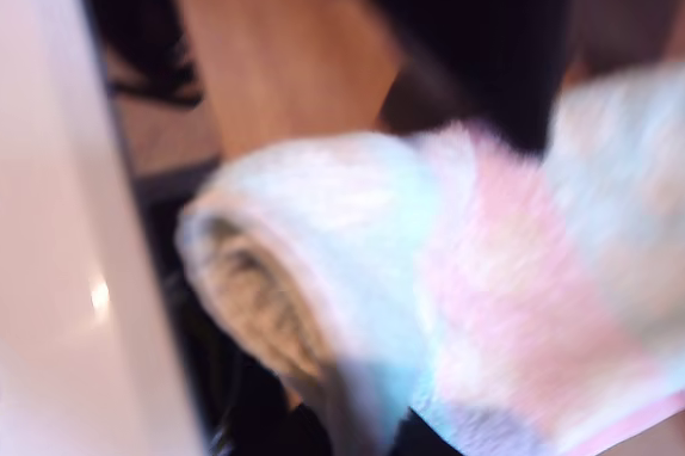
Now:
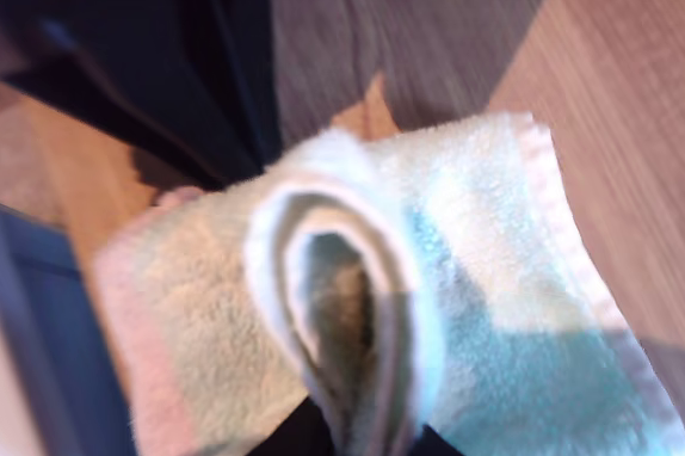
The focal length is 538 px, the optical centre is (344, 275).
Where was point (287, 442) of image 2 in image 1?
on the gripper
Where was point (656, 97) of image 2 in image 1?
out of view
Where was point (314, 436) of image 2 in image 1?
on the gripper
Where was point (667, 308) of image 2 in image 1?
out of view
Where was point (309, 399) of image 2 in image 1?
on the gripper
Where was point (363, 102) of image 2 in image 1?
hidden
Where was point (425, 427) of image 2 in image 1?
on the gripper
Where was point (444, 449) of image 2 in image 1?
on the gripper
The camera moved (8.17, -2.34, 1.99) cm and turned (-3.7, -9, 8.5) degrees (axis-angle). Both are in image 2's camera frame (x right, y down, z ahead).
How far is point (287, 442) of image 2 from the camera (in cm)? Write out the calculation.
Same point in image 1: it moves with the camera, so can't triangulate
Depth by eye: about 9.4 cm
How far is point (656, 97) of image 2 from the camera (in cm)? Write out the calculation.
Same point in image 1: out of view, so can't triangulate
Depth by eye: about 16.3 cm
